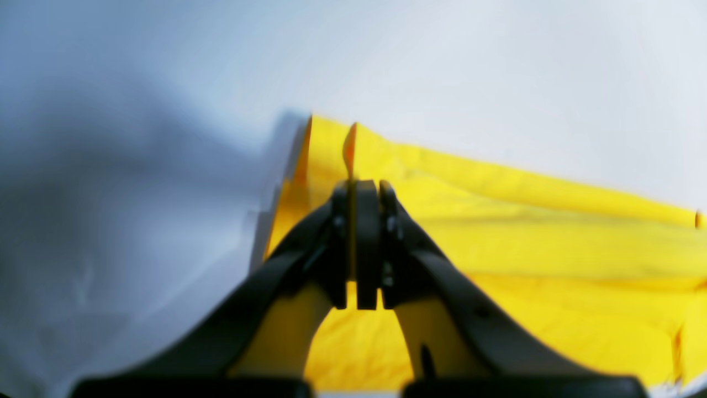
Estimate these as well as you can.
How much distance separates the camera from the spot at 297,214? (in cm)
22.4 centimeters

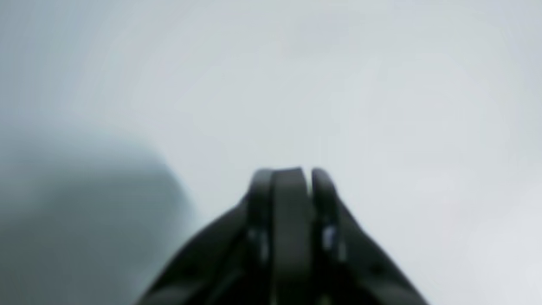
How much distance separates the camera from the spot at 11,107? (in cm)
17.8 centimeters

